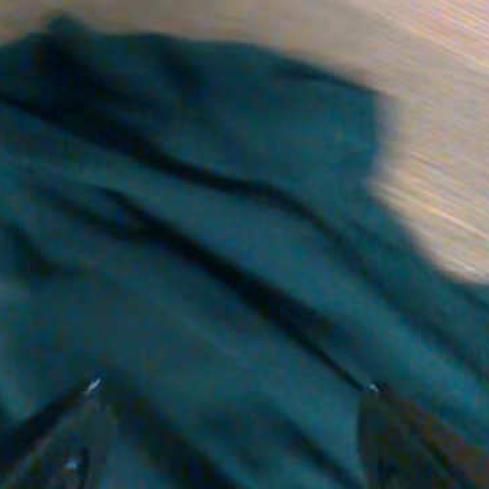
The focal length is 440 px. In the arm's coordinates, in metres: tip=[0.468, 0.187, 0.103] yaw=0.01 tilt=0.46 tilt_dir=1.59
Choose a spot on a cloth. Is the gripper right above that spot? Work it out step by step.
Cloth: pixel (171, 253)
Spot straight below the gripper: (234, 325)
Error right in the picture ~ -0.030 m
Error up in the picture ~ 0.033 m
Picture right, in the arm's axes = (cos(yaw), sin(yaw)) = (cos(0.01), sin(0.01)) = (1.000, 0.010)
Picture up, in the arm's axes = (-sin(yaw), cos(yaw)) = (-0.010, 1.000)
Move = error right * picture right + error up * picture up = -0.030 * (1.000, 0.010) + 0.033 * (-0.010, 1.000) = (-0.030, 0.033) m
Goal = tip + move = (0.468, 0.187) + (-0.030, 0.033) = (0.438, 0.220) m
Distance to move = sqrt((-0.030)**2 + 0.033**2) = 0.045 m
Lined up (within 0.02 m)? 0.045 >= 0.02, so no
